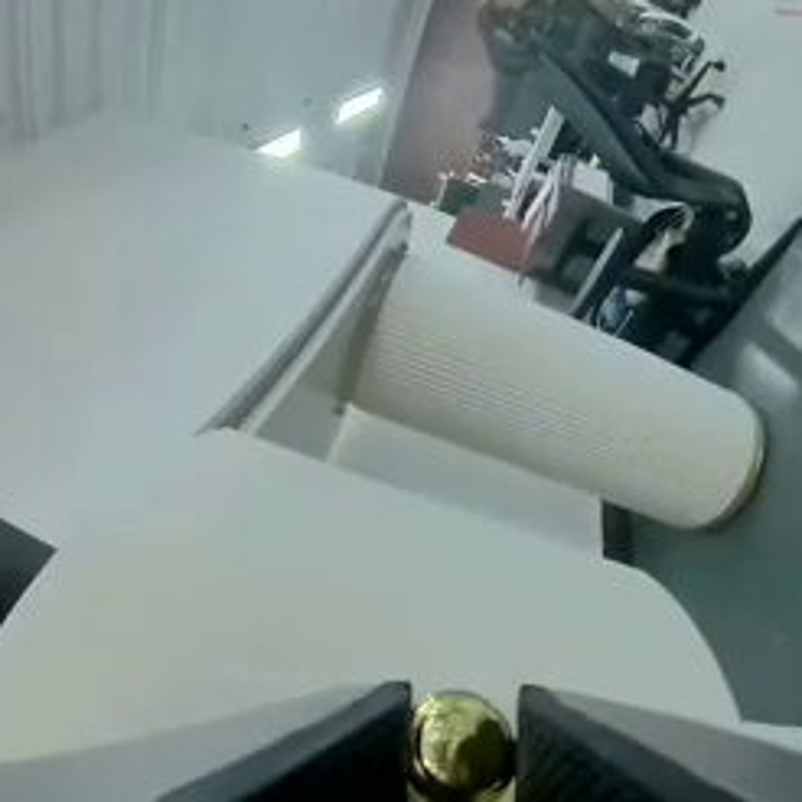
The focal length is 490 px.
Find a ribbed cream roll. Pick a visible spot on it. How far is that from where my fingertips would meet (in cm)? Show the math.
Where the fingertips would meet: pixel (437, 682), depth ≈ 10.7 cm
Ribbed cream roll: pixel (467, 360), depth ≈ 71.5 cm
Forward = object depth − fingertip depth = 71.5 − 10.7 = 60.8 cm
Right of the fingertips ≈ 0.7 cm
Down from the fingertips ≈ -18.7 cm
Total distance = √(forward² + right² + down²) = √(60.8² + 0.7² + (-18.7)²) = 63.6 cm
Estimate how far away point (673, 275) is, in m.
1.075
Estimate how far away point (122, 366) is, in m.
0.954
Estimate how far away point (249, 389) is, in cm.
37.8
